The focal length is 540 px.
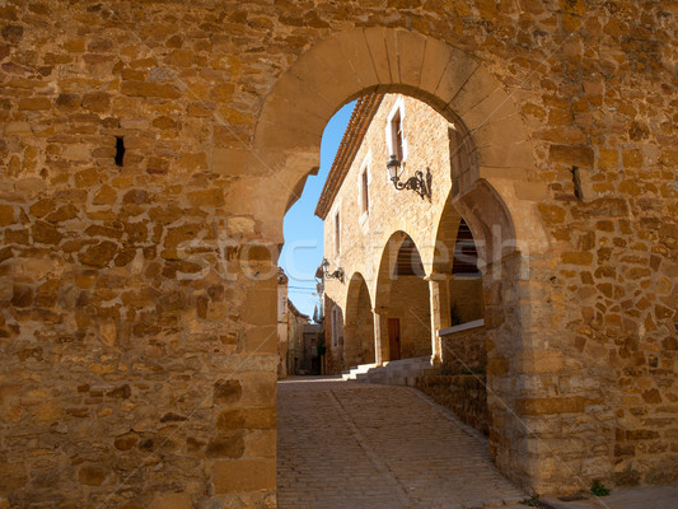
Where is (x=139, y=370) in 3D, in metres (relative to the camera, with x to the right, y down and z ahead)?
(-1.36, 0.79, 3.71)

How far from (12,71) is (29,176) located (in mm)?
808

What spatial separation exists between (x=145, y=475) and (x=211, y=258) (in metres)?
1.51

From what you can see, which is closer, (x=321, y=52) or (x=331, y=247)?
(x=321, y=52)

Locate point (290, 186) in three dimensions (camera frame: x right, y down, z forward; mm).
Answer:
(-371, -524, 4159)

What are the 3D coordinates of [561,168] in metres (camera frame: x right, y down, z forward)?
(1.95, -0.75, 4.67)

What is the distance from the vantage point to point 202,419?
146 inches

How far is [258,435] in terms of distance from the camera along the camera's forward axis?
3.73m

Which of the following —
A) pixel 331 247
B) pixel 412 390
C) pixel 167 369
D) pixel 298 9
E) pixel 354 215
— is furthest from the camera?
pixel 331 247

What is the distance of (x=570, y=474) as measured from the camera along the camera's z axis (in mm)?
4132

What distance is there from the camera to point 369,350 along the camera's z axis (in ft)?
48.8

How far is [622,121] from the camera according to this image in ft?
16.0

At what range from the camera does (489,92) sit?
15.2 ft

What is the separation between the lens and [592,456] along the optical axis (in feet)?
13.8

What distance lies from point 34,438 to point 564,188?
444cm

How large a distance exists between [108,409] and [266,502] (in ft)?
4.00

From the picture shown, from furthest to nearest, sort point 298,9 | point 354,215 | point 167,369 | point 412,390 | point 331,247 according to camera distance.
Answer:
point 331,247 > point 354,215 > point 412,390 > point 298,9 > point 167,369

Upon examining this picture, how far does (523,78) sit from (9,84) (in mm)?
4104

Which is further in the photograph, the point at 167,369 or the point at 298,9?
the point at 298,9

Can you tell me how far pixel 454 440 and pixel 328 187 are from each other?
553 inches

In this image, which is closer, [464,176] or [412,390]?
[464,176]

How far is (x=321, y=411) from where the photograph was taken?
6.58 meters

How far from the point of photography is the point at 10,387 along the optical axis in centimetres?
359
